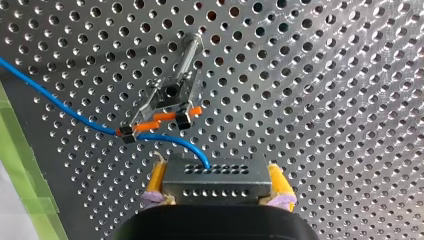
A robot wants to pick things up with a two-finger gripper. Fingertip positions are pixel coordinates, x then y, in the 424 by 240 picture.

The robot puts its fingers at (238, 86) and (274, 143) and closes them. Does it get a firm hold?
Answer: No

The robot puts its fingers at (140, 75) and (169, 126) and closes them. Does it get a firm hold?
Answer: Yes

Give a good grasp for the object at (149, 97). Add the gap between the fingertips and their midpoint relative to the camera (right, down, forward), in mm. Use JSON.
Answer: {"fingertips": [[143, 69], [189, 129]], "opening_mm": 39, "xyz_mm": [-23, -14, 153]}

